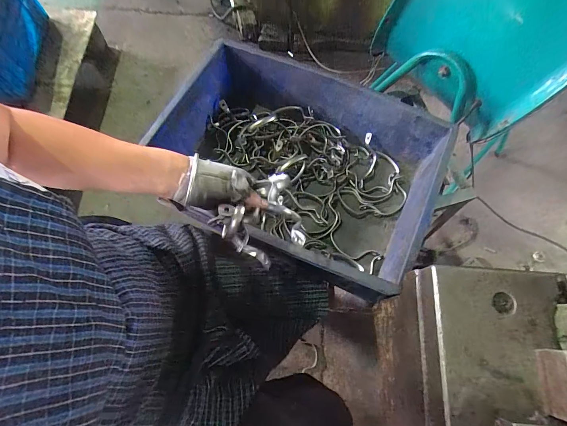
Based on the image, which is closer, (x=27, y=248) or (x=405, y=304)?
(x=27, y=248)

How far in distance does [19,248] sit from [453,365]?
0.394 metres

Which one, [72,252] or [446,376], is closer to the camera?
[72,252]

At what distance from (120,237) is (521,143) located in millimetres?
1397

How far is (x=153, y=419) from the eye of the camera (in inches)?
15.26

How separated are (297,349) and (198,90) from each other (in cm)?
83.9

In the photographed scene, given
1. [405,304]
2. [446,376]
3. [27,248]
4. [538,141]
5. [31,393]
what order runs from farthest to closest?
[538,141] > [405,304] > [446,376] > [27,248] > [31,393]

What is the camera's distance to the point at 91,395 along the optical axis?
226mm

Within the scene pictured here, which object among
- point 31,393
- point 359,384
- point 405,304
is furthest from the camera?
point 359,384

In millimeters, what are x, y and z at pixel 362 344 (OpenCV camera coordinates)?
(260, 433, 1035)

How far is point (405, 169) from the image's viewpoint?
0.713 meters

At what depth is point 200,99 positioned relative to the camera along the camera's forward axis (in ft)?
2.275

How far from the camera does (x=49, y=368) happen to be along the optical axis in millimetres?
207

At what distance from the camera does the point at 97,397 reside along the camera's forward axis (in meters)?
0.233

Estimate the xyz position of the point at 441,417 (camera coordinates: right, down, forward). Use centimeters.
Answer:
(17.0, 21.9, 33.9)

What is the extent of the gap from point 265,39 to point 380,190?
95.9 cm

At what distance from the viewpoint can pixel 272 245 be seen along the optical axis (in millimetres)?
507

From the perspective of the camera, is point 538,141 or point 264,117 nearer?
point 264,117

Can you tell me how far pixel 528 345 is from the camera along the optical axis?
332 millimetres

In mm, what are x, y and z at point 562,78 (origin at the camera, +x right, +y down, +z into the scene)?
(478, -230, 540)

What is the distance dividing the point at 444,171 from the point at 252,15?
111.9cm

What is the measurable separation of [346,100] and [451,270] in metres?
0.415

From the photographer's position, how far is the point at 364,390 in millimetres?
1004
